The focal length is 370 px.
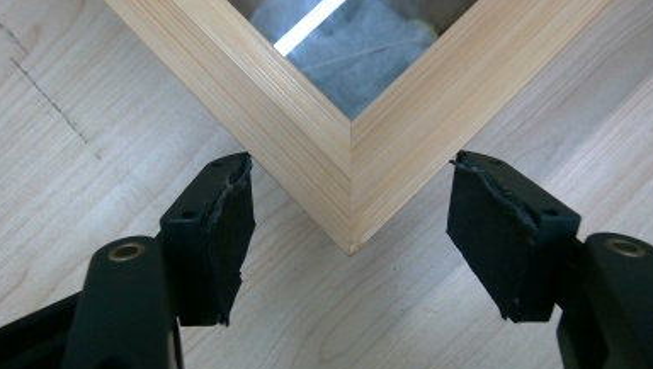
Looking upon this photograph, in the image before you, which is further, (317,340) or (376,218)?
(317,340)

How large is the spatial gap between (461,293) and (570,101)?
10.5 centimetres

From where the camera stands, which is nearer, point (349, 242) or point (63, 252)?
point (349, 242)

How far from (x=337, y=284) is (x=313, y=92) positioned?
0.103 m

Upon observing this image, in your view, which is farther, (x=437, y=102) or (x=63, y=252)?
(x=63, y=252)

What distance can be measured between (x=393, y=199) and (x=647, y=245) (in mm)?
53

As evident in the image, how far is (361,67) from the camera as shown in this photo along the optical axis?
12.1 centimetres

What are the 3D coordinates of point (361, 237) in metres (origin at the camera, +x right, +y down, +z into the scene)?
(0.009, 0.014, 0.100)

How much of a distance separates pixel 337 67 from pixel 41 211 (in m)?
0.166

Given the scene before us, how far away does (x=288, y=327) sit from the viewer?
0.556 feet

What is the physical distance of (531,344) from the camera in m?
0.164

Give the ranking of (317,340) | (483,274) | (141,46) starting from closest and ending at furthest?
1. (483,274)
2. (317,340)
3. (141,46)

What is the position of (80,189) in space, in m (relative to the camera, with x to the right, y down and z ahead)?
(-0.122, 0.003, 0.182)

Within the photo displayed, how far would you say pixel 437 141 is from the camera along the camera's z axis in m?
0.096

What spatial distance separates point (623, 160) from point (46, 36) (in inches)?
11.55

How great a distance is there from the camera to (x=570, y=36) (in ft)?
0.305

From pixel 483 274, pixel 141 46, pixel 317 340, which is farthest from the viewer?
pixel 141 46

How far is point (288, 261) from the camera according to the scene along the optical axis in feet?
0.567

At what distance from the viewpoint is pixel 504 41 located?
3.69 inches

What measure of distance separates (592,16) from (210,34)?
99 millimetres

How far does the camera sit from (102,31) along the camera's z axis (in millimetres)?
191

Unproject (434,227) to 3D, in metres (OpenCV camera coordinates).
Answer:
(0.050, 0.020, 0.171)

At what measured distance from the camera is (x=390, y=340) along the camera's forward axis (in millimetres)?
167
